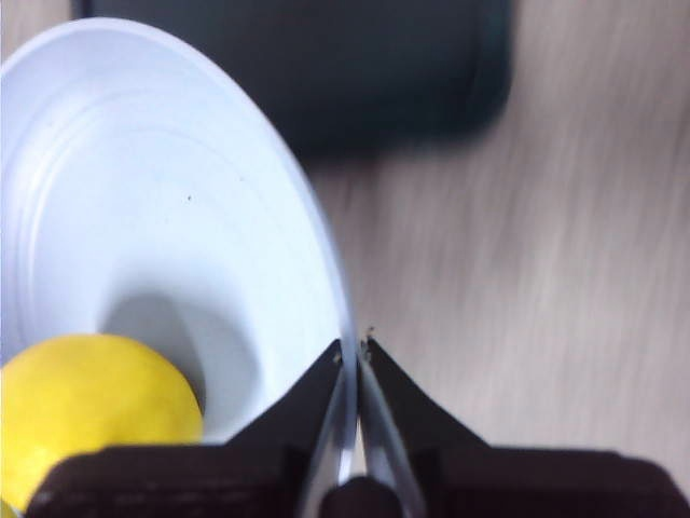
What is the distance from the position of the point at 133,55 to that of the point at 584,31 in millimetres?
160

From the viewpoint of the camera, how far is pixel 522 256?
20.0 cm

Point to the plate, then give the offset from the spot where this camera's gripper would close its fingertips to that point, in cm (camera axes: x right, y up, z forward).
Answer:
(163, 194), offset (-6.9, 5.2, 5.2)

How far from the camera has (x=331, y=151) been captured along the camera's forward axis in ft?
0.754

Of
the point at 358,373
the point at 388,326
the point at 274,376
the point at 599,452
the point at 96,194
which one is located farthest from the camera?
the point at 388,326

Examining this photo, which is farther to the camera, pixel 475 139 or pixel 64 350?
pixel 475 139

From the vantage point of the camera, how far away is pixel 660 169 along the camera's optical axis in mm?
176

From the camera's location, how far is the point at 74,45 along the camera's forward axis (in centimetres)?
15.5

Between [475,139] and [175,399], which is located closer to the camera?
[175,399]

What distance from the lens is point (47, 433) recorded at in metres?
0.153

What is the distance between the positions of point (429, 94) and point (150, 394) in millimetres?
160

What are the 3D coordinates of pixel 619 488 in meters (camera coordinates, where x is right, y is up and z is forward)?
(0.029, -0.025, 0.053)

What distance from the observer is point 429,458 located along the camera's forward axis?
2.51 inches

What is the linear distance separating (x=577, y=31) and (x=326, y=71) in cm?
10.6

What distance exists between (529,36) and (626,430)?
157 mm

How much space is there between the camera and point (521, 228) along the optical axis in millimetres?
199

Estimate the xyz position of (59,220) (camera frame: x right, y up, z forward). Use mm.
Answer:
(-117, 15, 195)

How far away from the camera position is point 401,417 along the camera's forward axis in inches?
3.49
